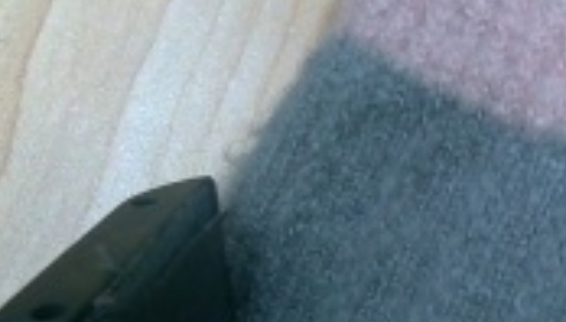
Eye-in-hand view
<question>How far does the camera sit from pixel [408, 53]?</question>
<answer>0.094 m</answer>
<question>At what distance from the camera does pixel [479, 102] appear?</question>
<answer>0.089 m</answer>
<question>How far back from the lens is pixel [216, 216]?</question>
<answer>0.093 m</answer>
